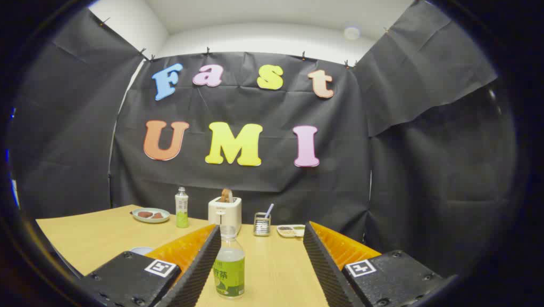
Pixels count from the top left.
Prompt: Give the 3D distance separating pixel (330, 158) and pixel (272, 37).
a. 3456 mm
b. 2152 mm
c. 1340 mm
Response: c.

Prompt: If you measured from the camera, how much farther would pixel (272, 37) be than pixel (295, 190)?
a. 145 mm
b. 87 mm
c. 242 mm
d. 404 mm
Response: c.

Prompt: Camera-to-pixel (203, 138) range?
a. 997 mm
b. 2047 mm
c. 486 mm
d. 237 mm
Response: a.

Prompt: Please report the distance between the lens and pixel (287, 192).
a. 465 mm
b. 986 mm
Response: b.

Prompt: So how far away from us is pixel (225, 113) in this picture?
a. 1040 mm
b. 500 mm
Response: a.

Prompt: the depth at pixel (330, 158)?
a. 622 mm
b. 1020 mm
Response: b.

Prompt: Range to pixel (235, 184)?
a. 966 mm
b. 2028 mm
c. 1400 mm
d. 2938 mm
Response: a.

